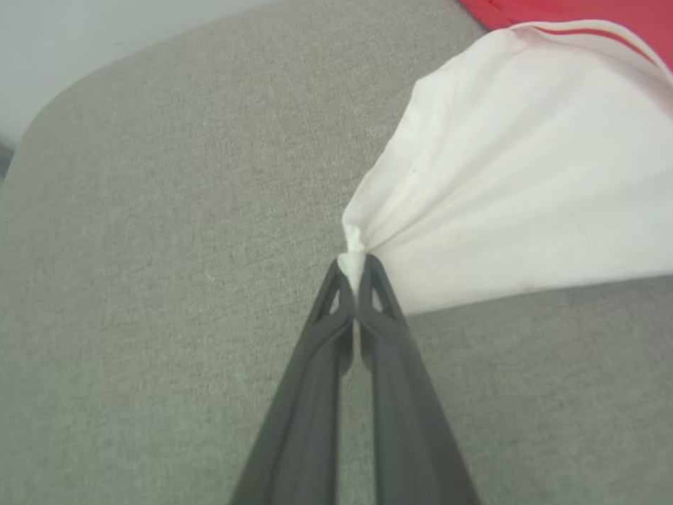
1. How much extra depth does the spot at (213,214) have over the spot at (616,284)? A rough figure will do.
~0.07 m
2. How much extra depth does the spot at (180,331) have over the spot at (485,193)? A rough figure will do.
~0.04 m
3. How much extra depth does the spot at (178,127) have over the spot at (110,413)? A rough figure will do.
~0.07 m
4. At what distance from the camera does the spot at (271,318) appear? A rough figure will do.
~0.18 m
